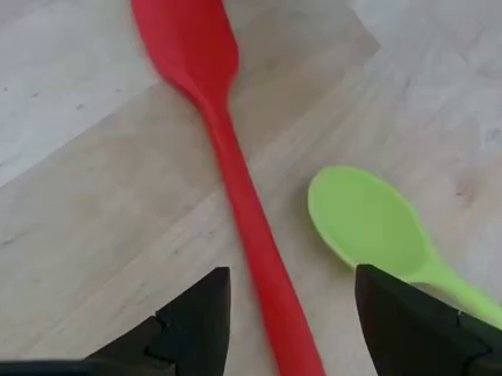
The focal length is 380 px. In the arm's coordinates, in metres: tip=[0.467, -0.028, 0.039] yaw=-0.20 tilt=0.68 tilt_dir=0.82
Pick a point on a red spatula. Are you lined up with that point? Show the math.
Red spatula: at (228, 151)
Going straight down, the gripper lands at: (246, 282)
Offset right in the picture ≈ -0.009 m
Offset up in the picture ≈ 0.050 m
Picture right, in the arm's axes = (cos(yaw), sin(yaw)) = (cos(-0.20), sin(-0.20)) = (0.980, -0.199)
Picture up, in the arm's axes = (-sin(yaw), cos(yaw)) = (0.199, 0.980)
Move = offset right · picture right + offset up · picture up = -0.009 · (0.980, -0.199) + 0.050 · (0.199, 0.980) = (0.001, 0.051) m
Goal = tip + move = (0.467, -0.028) + (0.001, 0.051) = (0.468, 0.023) m
Distance to move = √(0.001² + 0.051²) = 0.051 m
Lined up (within 0.02 m)? 0.051 ≥ 0.02, so no
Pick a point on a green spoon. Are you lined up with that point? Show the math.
Green spoon: at (368, 221)
Going straight down, the gripper lands at: (246, 282)
Offset right in the picture ≈ 0.049 m
Offset up in the picture ≈ 0.025 m
Picture right, in the arm's axes = (cos(yaw), sin(yaw)) = (cos(-0.20), sin(-0.20)) = (0.980, -0.199)
Picture up, in the arm's axes = (-sin(yaw), cos(yaw)) = (0.199, 0.980)
Move = offset right · picture right + offset up · picture up = 0.049 · (0.980, -0.199) + 0.025 · (0.199, 0.980) = (0.053, 0.015) m
Goal = tip + move = (0.467, -0.028) + (0.053, 0.015) = (0.520, -0.013) m
Distance to move = √(0.053² + 0.015²) = 0.055 m
Lined up (within 0.02 m)? 0.055 ≥ 0.02, so no
